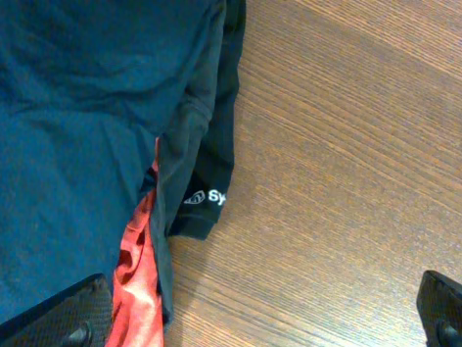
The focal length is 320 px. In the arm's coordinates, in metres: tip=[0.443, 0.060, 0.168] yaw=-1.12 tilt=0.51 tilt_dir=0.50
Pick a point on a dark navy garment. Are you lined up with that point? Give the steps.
Dark navy garment: at (86, 77)
Where the gripper would land: (270, 227)
Offset right in the picture ≈ -0.123 m
Offset up in the picture ≈ 0.105 m
Picture right, in the arm's axes = (cos(yaw), sin(yaw)) = (cos(-1.12), sin(-1.12)) = (0.436, -0.900)
Picture up, in the arm's axes = (-sin(yaw), cos(yaw)) = (0.900, 0.436)
Move = offset right · picture right + offset up · picture up = -0.123 · (0.436, -0.900) + 0.105 · (0.900, 0.436) = (0.041, 0.156) m
Target = tip + move = (0.443, 0.060) + (0.041, 0.156) = (0.484, 0.216) m
Length of the move = √(0.041² + 0.156²) = 0.161 m
Lined up (within 0.02 m)? 0.161 ≥ 0.02, so no
